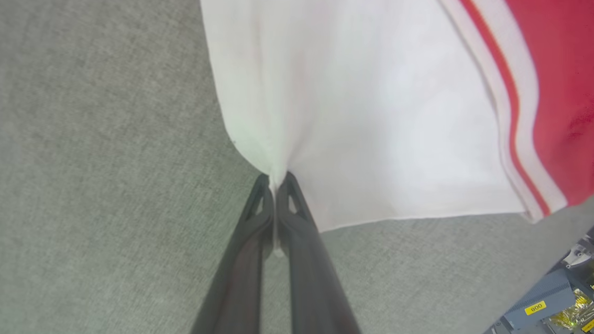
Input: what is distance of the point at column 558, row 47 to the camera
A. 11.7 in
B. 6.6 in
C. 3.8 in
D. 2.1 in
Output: C.
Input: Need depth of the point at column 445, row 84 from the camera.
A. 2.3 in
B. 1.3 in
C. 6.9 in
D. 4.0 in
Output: D.
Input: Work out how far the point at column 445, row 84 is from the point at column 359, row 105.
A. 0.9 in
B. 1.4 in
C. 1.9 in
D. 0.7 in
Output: B.
